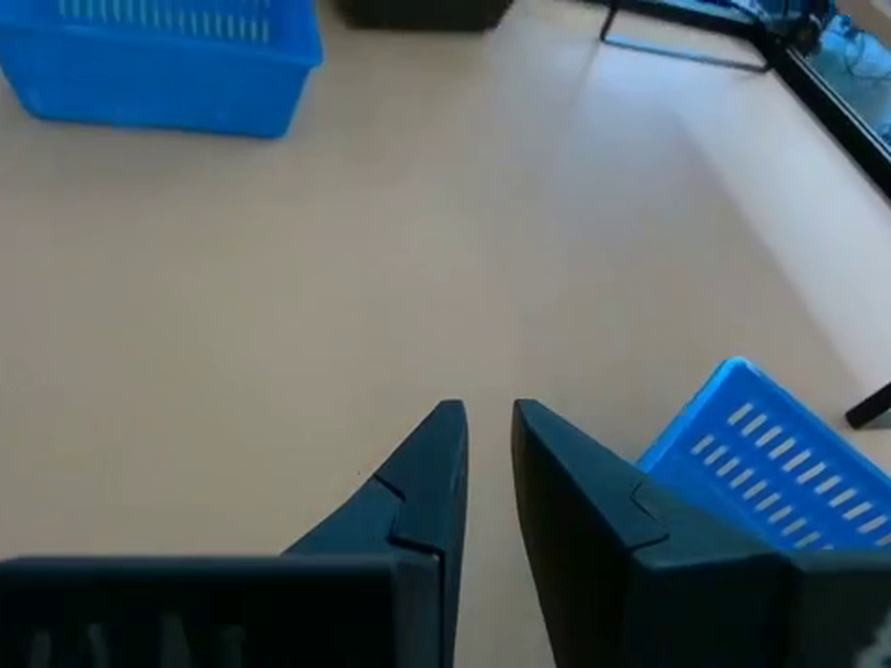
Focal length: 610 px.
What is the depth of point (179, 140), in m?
0.318
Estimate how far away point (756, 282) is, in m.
0.385
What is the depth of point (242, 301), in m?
0.266
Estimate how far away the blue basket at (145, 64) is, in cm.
27.2
